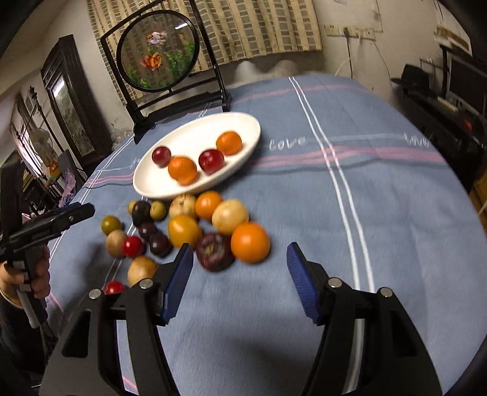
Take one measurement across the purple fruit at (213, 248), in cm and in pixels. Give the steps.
Real size ≈ 4.1 cm
Edge pixels: (210, 232), (219, 272)
Apparent size = √((219 − 210)² + (272 − 232)²) = 41 px
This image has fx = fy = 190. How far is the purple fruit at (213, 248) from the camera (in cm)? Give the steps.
Depth = focal length × real size / apparent size = 190 × 4.1 / 41 = 19.0 cm
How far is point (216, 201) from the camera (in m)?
0.214
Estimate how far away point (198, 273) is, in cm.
18.4
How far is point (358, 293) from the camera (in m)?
0.067
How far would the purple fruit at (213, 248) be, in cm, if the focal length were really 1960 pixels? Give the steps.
Depth = focal length × real size / apparent size = 1960 × 4.1 / 41 = 196.0 cm
